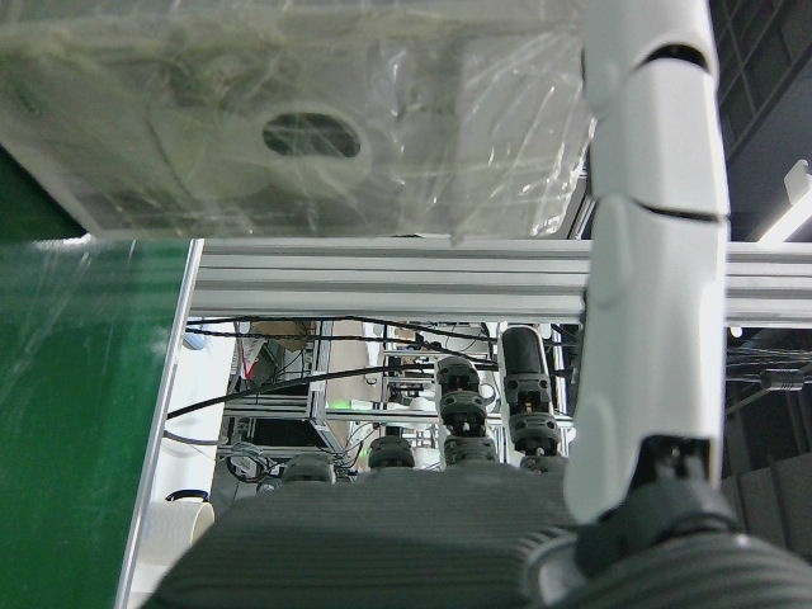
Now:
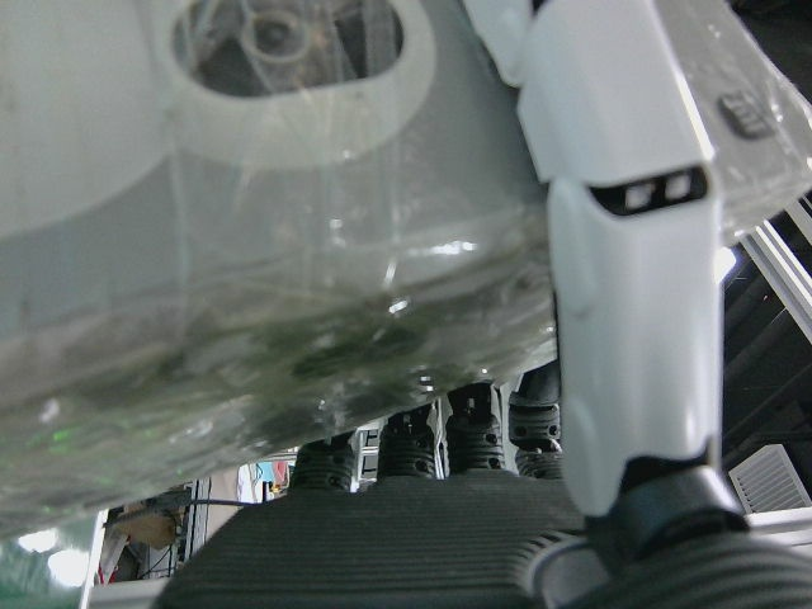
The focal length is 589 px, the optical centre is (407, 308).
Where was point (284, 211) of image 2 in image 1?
out of view
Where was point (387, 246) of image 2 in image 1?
out of view
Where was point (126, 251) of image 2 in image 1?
out of view
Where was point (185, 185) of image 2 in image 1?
out of view
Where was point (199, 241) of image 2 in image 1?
out of view
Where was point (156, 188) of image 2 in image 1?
out of view
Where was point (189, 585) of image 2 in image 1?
on the gripper
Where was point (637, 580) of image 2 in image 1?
on the gripper
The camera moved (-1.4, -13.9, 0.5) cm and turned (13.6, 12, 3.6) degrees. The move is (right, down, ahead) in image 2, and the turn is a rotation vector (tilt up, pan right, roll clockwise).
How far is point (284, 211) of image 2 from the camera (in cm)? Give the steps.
Same point in image 1: out of view, so can't triangulate
Depth by eye ≈ 9.4 cm
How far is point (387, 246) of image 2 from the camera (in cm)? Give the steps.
Same point in image 1: out of view, so can't triangulate
Depth by eye ≈ 9.3 cm
